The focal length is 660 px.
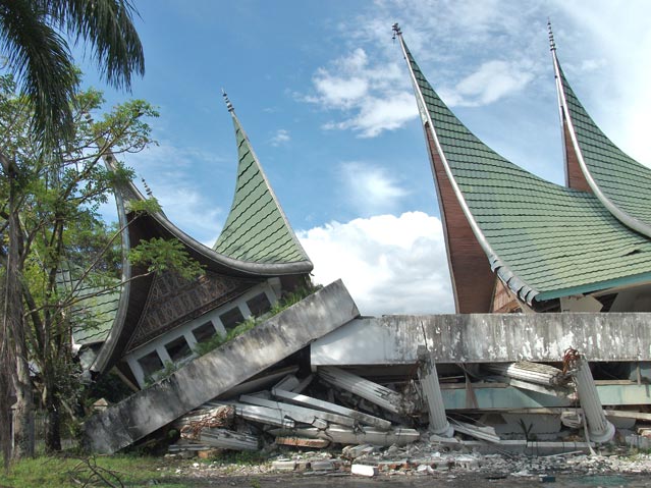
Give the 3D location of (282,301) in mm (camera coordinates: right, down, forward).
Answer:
(-715, 954, 11007)

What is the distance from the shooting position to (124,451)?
30.5 ft

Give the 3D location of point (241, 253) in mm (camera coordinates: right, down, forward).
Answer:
(-1637, 180, 12897)

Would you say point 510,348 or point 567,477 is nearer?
point 567,477

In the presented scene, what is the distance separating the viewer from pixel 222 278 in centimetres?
1192

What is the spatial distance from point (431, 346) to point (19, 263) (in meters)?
5.67

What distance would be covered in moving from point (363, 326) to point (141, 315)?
4289mm

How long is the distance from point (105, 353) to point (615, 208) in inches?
415

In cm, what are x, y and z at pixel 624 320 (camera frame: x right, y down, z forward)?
(451, 115, 995)

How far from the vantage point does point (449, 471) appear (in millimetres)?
7900

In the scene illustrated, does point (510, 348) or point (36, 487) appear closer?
point (36, 487)

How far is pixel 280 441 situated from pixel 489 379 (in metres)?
3.33

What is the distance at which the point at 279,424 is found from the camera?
904cm

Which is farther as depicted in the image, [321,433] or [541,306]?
[541,306]

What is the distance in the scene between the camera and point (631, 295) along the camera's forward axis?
1361 cm

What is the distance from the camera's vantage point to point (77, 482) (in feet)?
21.3

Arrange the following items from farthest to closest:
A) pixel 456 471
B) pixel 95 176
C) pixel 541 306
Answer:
1. pixel 541 306
2. pixel 95 176
3. pixel 456 471

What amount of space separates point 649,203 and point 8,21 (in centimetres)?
1326

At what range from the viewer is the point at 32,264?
35.1 ft

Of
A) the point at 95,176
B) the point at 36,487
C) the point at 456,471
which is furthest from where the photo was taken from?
the point at 95,176

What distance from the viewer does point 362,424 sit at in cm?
907

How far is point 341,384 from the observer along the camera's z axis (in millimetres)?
9633

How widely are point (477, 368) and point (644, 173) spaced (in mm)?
8440
